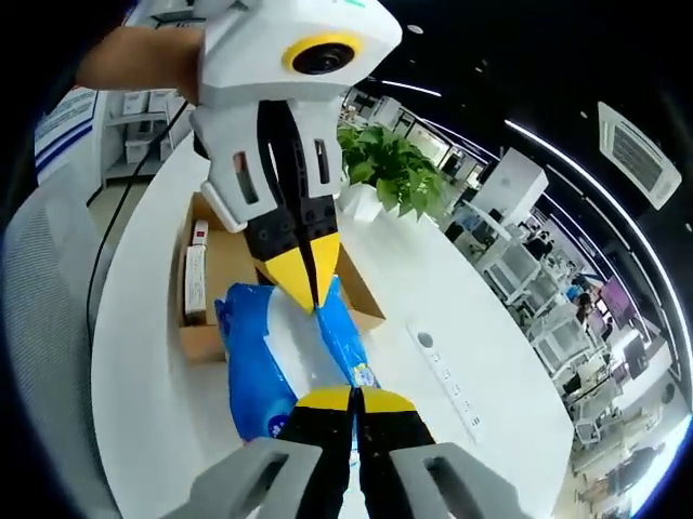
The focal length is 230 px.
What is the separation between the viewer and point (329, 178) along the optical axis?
0.12m

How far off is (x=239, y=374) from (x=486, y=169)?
21.070 feet

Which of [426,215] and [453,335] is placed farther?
[426,215]

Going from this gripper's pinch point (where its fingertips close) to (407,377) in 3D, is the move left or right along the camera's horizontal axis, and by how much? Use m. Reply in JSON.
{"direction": "right", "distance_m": 0.078}

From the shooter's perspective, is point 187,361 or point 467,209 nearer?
point 187,361

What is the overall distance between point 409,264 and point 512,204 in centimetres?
500.2

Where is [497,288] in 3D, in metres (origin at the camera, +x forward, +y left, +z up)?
(2.040, -1.454, -0.094)

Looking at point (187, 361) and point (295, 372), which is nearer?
point (295, 372)

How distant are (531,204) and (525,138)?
1659 mm

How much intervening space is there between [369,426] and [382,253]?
0.58 meters

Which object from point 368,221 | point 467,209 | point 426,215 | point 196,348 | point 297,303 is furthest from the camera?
point 467,209

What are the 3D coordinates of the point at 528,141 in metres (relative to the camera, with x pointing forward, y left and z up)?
(3.069, -3.586, 2.879)

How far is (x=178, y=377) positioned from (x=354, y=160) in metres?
0.64

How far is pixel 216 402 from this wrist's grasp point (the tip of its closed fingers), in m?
0.22

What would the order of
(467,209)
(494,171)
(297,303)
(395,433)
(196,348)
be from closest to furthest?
(395,433), (297,303), (196,348), (467,209), (494,171)

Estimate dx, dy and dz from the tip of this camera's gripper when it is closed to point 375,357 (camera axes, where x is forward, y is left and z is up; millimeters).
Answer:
(243, -20, -77)

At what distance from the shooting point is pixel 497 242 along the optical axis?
2.55 m

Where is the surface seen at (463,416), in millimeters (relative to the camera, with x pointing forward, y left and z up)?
(345, -206, -265)

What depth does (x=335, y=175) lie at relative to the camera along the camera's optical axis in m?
0.12

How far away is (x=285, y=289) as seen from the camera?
117 millimetres

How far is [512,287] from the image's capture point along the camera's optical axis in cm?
191.6

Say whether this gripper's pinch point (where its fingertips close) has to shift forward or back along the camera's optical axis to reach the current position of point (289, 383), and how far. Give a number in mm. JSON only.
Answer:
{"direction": "back", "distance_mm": 21}

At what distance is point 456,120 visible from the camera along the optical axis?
441.0 cm

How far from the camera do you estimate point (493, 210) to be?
4.32m

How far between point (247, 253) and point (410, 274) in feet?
1.39

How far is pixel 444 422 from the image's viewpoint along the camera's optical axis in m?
0.32

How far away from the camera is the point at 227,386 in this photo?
0.754 ft
